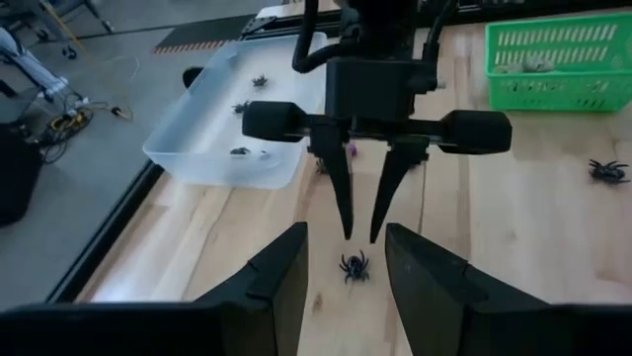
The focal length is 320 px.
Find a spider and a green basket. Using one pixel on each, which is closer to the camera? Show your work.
Spider: at (354, 266), depth ≈ 29.6 cm
Green basket: at (583, 44), depth ≈ 37.9 cm
Compare the depths: 29.6 < 37.9
Answer: spider
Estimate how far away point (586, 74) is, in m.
0.309
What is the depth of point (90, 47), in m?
3.461
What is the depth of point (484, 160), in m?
0.338
